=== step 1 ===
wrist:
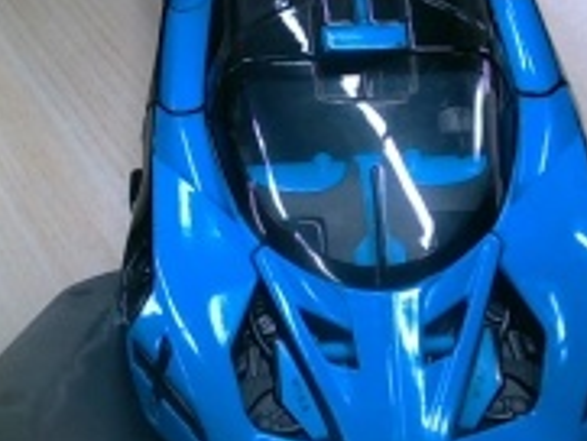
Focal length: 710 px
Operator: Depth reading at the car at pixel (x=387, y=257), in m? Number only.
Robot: 0.080
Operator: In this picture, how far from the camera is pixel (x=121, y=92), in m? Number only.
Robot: 0.142
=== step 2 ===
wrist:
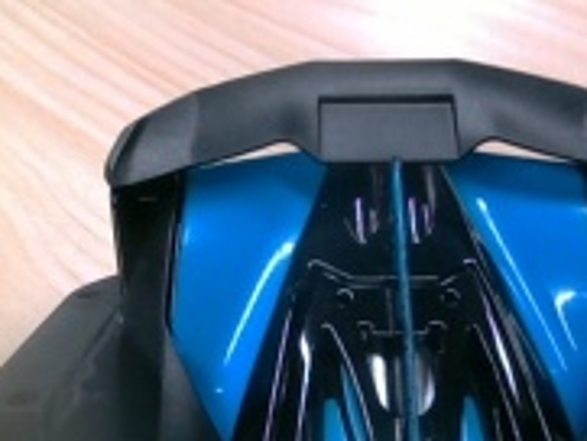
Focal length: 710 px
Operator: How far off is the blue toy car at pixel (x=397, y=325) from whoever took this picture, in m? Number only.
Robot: 0.073
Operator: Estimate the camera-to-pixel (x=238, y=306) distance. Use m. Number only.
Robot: 0.075
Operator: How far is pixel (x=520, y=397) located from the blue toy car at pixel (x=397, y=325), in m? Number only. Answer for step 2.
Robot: 0.014
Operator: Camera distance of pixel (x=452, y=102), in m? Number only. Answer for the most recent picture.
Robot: 0.081
